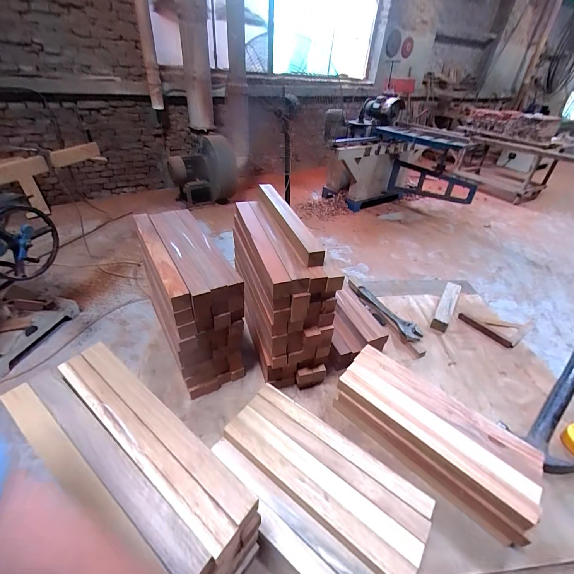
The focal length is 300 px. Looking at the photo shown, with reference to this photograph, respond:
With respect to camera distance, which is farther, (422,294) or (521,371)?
(422,294)

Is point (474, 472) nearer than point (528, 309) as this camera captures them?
Yes

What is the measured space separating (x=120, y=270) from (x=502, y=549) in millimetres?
2260

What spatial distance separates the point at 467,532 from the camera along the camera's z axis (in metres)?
0.460

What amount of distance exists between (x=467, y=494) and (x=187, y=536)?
42.2cm

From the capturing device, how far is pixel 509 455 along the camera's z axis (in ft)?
1.567

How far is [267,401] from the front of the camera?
1.826 ft

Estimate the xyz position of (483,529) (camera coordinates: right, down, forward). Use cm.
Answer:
(30.7, 37.9, 46.5)

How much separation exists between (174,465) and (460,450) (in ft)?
1.424

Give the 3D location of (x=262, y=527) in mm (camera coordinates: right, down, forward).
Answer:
(-36, 349, 432)

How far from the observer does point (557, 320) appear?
1961 mm

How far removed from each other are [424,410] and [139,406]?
46.6 centimetres

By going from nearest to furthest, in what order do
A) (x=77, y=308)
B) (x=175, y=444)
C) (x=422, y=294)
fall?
(x=175, y=444) < (x=422, y=294) < (x=77, y=308)

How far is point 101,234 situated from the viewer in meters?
2.495

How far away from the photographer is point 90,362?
0.428 meters

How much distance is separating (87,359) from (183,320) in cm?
14.3

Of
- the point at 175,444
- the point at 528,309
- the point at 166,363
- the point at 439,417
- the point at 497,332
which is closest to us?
the point at 175,444

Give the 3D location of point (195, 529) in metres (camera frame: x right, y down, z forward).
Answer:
(-0.088, 0.234, 0.287)

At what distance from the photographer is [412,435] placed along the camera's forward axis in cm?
50.6

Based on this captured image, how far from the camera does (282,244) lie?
54.4 cm

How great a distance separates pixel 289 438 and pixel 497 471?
0.321 meters

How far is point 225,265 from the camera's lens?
53.2 cm
